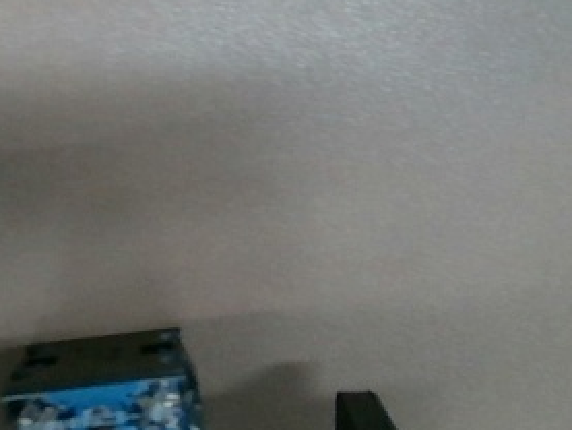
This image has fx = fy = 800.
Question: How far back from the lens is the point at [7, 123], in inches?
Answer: ~6.2 inches

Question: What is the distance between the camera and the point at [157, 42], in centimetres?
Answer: ~16.0 centimetres

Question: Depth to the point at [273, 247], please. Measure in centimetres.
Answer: ~17.1 centimetres

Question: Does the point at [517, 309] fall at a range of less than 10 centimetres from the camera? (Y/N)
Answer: N

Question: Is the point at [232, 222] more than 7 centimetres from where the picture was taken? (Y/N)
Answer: Y

